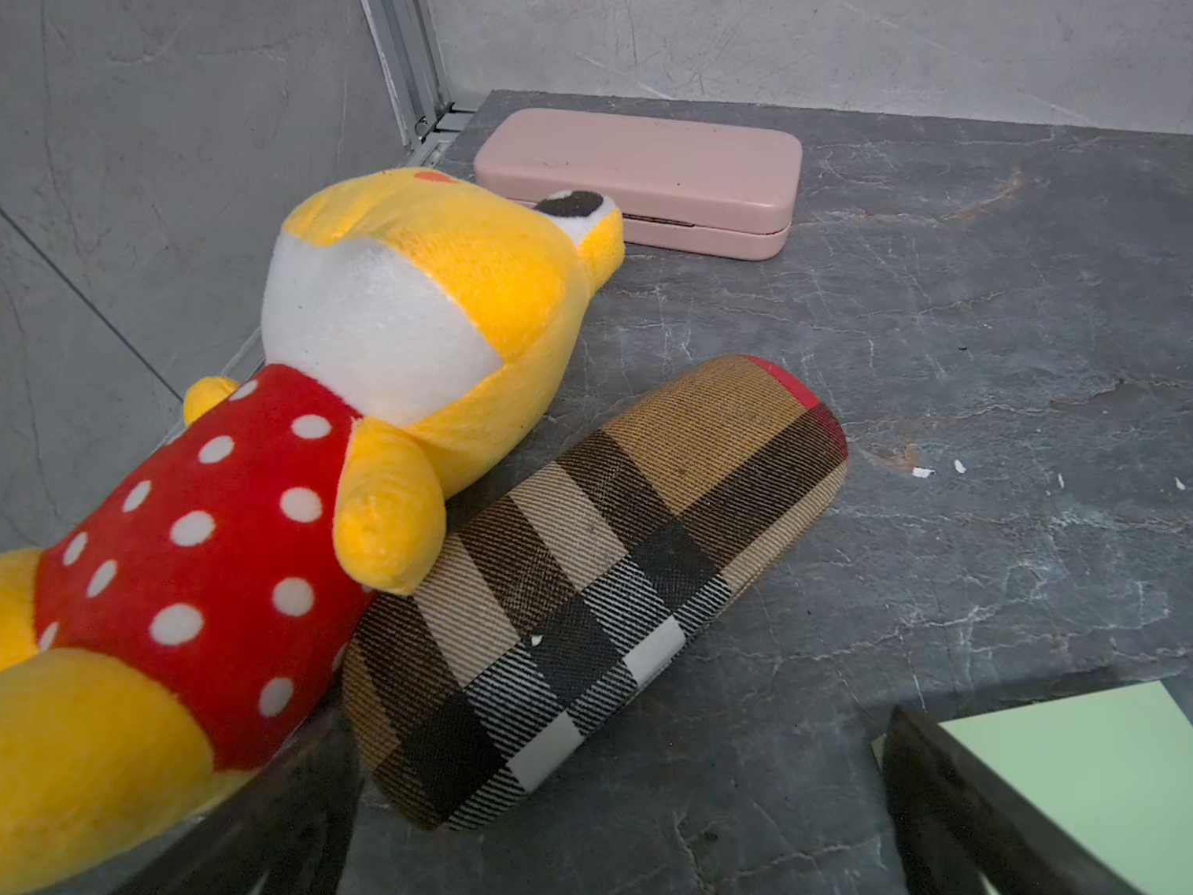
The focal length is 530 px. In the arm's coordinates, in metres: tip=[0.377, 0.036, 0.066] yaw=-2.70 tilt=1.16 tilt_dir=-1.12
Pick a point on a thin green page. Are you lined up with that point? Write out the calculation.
Thin green page: pixel (1106, 759)
Where the gripper would land if it went straight down: (625, 800)
Error right in the picture: about 0.117 m
Error up in the picture: about 0.006 m
Picture right, in the arm's axes = (cos(yaw), sin(yaw)) = (cos(-2.70), sin(-2.70)) = (-0.904, -0.427)
Picture up, in the arm's axes = (-sin(yaw), cos(yaw)) = (0.427, -0.904)
Move = error right * picture right + error up * picture up = 0.117 * (-0.904, -0.427) + 0.006 * (0.427, -0.904) = (-0.103, -0.055) m
Target = tip + move = (0.377, 0.036) + (-0.103, -0.055) = (0.274, -0.019) m
Length of the move = sqrt((-0.103)^2 + (-0.055)^2) = 0.117 m
Lined up (within 0.02 m)? 0.117 >= 0.02, so no
